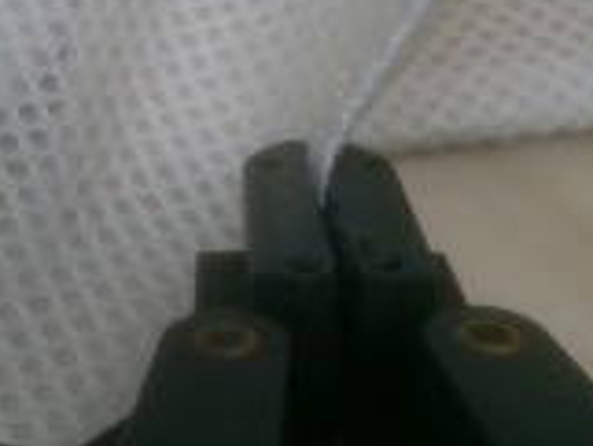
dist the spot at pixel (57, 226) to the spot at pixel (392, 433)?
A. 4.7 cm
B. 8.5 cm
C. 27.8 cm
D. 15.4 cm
A
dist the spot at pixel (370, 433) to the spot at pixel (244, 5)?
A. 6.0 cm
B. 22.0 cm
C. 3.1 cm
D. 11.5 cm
A
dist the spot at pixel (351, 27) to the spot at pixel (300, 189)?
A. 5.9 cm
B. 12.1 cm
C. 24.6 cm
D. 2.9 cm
D
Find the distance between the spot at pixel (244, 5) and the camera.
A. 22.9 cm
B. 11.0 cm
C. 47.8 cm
B
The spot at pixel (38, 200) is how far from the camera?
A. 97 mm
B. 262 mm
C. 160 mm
A
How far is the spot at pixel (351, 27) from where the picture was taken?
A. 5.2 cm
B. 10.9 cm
B
